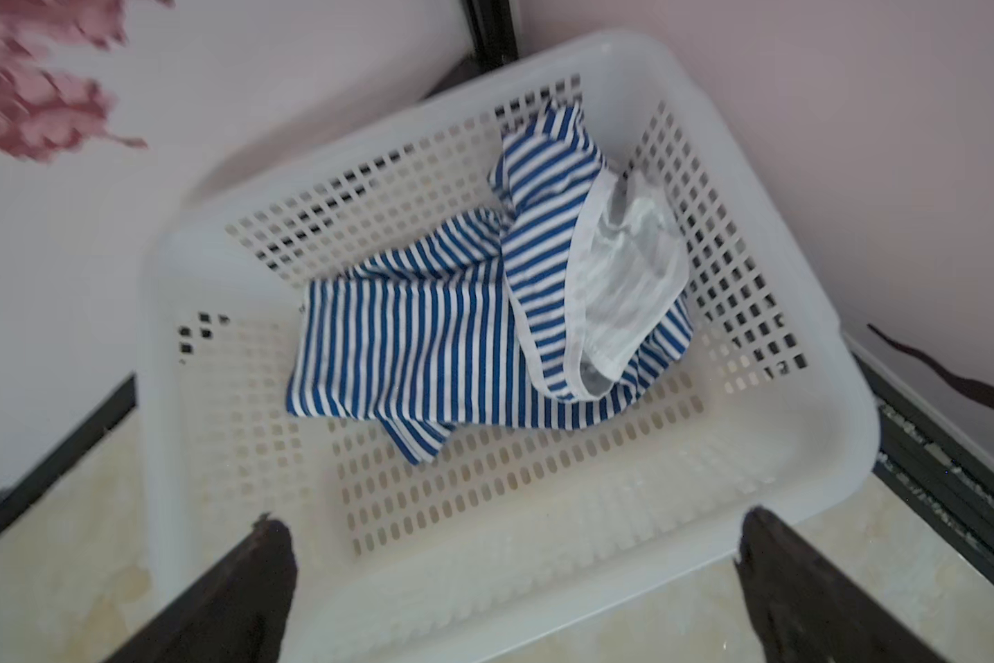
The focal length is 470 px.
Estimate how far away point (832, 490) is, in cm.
19.7
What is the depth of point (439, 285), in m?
0.333
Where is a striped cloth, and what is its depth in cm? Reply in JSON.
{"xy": [426, 332], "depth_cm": 32.7}
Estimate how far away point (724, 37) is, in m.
0.281
